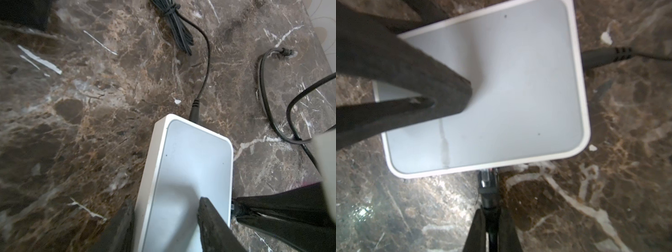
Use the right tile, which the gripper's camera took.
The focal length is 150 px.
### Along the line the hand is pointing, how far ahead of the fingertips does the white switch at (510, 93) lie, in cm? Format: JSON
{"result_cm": 1.2}

